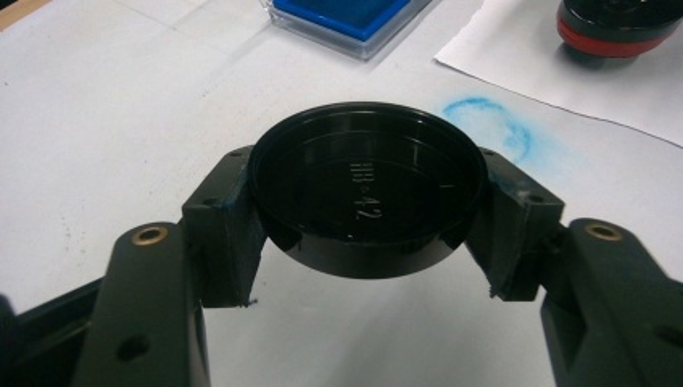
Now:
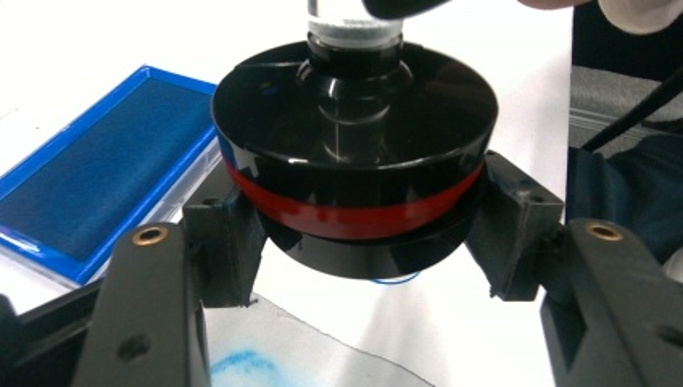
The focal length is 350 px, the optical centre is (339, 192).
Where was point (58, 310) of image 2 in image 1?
on the gripper
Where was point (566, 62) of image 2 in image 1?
out of view
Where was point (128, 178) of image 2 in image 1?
out of view
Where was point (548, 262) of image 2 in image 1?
on the gripper
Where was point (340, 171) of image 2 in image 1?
moved
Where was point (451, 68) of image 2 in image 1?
out of view
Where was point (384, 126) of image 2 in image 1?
out of view
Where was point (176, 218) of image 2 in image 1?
[415, 21]
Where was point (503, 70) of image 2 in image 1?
out of view
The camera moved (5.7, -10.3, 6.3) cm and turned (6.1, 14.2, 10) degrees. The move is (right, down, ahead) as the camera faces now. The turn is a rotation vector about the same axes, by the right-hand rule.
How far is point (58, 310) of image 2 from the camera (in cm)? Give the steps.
In image 1: it moves with the camera, so can't triangulate
Depth by eye ≈ 5.8 cm
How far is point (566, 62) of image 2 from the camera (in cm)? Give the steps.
In image 1: out of view, so can't triangulate
Depth by eye ≈ 25.2 cm
